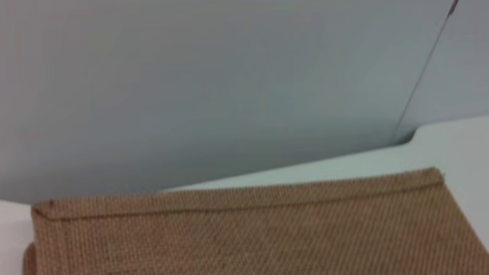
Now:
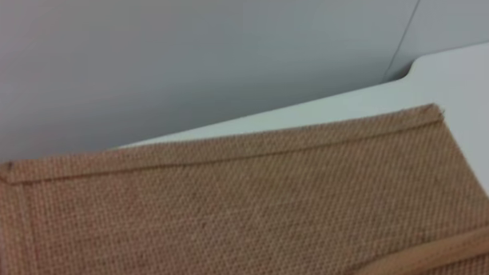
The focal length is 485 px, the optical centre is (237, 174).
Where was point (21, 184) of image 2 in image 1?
[60, 220]
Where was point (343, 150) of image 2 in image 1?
[352, 205]
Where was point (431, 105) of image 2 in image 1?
[432, 169]
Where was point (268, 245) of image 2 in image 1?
out of view
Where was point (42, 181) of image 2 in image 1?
[79, 218]
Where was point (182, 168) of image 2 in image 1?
[205, 213]
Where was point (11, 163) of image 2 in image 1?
[52, 201]
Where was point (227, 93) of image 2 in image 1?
[242, 154]
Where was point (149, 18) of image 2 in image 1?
[178, 83]
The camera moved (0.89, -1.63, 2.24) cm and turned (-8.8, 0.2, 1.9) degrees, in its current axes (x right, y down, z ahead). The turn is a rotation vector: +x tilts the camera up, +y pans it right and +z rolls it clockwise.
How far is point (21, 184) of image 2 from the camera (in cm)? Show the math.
In image 1: (60, 220)
Lens distortion: small
Corrected for the turn = (60, 220) rotated by (8.8, -0.2, -1.9) degrees = (59, 151)
Disparity in x = 59 - 21 = 38 px
Pixels from centre = 59 - 237 = -178 px
Depth = (focal length * move right - pixels from centre * move ahead) / disparity = (485 * 0.89 - (-178) * 2.24) / 38 = (431.65 - (-398.72)) / 38 = 830.37 / 38 = 21.9 cm
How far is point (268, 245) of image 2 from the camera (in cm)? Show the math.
In image 1: out of view, so can't triangulate
Estimated depth ≈ 23.4 cm
